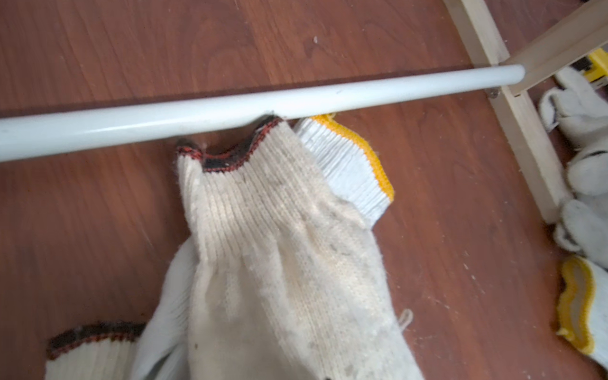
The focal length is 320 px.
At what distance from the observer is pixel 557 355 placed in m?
0.24

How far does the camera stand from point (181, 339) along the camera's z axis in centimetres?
9.8

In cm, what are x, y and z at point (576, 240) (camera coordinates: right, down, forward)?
(19.7, 3.7, 27.0)

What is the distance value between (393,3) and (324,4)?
0.07 m

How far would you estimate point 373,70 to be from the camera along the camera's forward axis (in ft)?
0.78

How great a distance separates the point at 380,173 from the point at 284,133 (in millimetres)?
66

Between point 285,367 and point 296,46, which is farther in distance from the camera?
point 296,46

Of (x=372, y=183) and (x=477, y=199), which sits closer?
(x=372, y=183)

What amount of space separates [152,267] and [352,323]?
0.08 meters

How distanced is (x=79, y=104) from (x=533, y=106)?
0.33 metres

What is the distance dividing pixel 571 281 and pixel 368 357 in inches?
9.16

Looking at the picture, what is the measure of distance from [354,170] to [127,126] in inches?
4.43

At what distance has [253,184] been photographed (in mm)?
135

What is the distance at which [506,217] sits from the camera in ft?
0.85

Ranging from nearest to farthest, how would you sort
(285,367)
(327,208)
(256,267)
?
(285,367)
(256,267)
(327,208)

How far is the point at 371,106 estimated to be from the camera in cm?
22.4

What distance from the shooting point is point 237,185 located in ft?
0.44

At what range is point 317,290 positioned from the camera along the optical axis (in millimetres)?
112

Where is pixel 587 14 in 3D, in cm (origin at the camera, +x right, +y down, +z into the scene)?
(17.7, -10.3, 24.9)

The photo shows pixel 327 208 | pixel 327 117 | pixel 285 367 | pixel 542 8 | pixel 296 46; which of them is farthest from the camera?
pixel 542 8

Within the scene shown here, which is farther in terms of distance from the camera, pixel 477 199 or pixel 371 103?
pixel 477 199

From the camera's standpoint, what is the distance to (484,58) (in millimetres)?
291

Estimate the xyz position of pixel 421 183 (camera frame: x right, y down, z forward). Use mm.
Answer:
(74, -3, 226)
